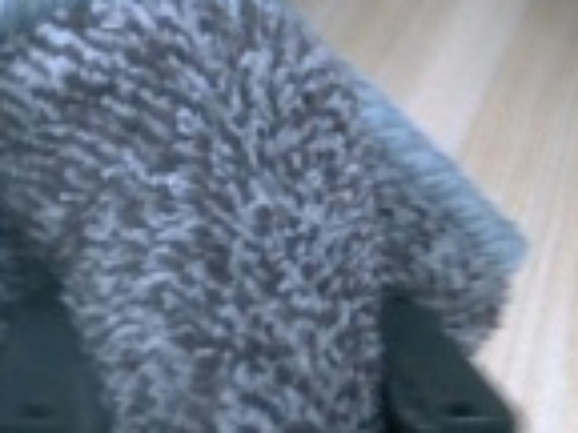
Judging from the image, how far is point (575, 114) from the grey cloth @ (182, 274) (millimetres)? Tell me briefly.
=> Roughly 124 millimeters in a straight line.
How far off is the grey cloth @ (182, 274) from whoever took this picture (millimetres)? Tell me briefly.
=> Around 76 millimeters.
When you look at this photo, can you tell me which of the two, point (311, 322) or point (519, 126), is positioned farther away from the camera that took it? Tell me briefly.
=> Looks like point (519, 126).
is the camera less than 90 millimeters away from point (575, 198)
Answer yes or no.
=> No.
